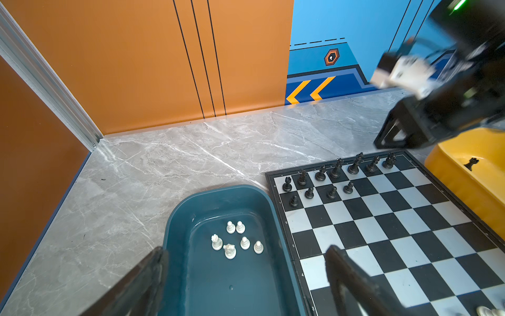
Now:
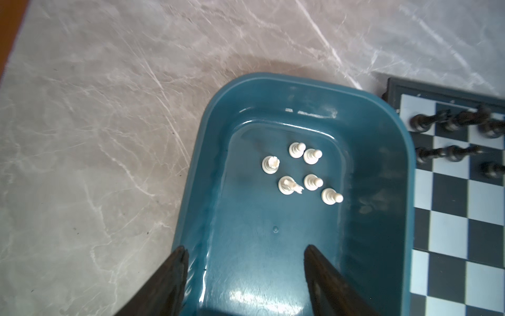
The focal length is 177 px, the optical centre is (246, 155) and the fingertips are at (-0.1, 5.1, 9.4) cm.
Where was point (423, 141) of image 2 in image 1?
[293, 195]
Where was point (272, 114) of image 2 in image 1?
[211, 213]
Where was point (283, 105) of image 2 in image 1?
[212, 206]
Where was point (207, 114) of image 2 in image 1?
[167, 227]
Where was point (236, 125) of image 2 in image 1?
[191, 228]
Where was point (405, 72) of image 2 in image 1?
[277, 167]
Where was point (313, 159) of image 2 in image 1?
[242, 229]
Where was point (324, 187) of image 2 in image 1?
[253, 243]
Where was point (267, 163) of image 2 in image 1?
[213, 242]
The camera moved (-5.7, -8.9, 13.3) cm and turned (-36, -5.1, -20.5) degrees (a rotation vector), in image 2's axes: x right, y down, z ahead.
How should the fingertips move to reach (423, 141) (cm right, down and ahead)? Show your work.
In image 1: (293, 195)
Lens distortion: small
Corrected for the turn = (293, 195) rotated by (36, 5.1, 20.5) degrees = (315, 100)
Disparity in x = 315 - 423 = -108 px
Pixels from centre = 315 - 246 = 69 px
Depth = (focal length * move right - pixels from centre * move ahead) / disparity = (177 * (-5.7) - 69 * 13.3) / (-108) = (-1008.9 - 917.7) / (-108) = -1926.6 / (-108) = 17.8 cm
Right of the camera ≈ 17.9 cm
Down from the camera ≈ -1.3 cm
From the fingertips = (right, down, depth) - fingertips = (17.9, -1.3, 17.8) - (-0.1, 5.1, 9.4) = (18.0, -6.4, 8.4) cm
Is that point where the fingertips would close? no
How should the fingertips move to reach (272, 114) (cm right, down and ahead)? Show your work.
In image 1: (211, 213)
Lens distortion: small
Corrected for the turn = (211, 213) rotated by (36, 5.1, 20.5) degrees = (229, 87)
Disparity in x = 229 - 272 = -43 px
Pixels from centre = 229 - 246 = -17 px
Depth = (focal length * move right - pixels from centre * move ahead) / disparity = (177 * (-5.7) - (-17) * 13.3) / (-43) = (-1008.9 - (-226.1)) / (-43) = -782.8 / (-43) = 18.2 cm
Right of the camera ≈ 2.7 cm
Down from the camera ≈ -3.9 cm
From the fingertips = (right, down, depth) - fingertips = (2.7, -3.9, 18.2) - (-0.1, 5.1, 9.4) = (2.8, -9.0, 8.8) cm
Is that point where the fingertips would close? no
